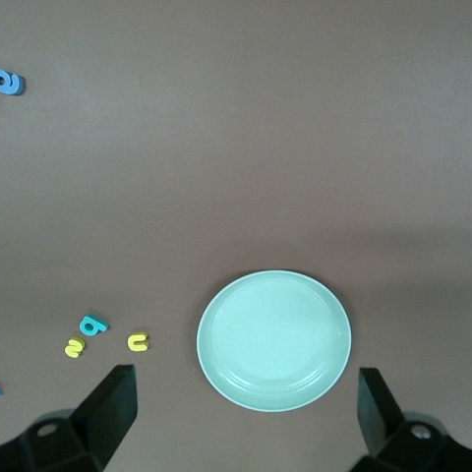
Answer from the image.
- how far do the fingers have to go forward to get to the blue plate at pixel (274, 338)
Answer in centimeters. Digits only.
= 33.4
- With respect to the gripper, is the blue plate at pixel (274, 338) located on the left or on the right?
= right
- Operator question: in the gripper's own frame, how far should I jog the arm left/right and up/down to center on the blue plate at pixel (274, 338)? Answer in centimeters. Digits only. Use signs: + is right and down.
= [1.3, 11.5]
